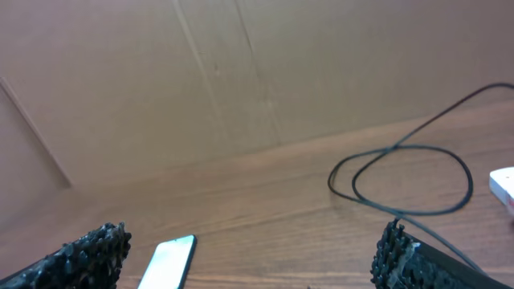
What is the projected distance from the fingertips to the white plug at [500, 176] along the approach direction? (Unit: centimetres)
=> about 20.1 cm
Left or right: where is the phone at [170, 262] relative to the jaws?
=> left
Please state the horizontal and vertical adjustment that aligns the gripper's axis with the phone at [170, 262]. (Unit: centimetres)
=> 13.3 cm to the left and 26.7 cm down
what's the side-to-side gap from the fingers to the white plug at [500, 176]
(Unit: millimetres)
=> 298 mm to the right
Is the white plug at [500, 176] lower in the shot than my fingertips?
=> no
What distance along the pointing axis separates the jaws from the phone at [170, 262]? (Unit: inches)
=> about 8.7 in
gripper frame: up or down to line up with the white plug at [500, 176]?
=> down
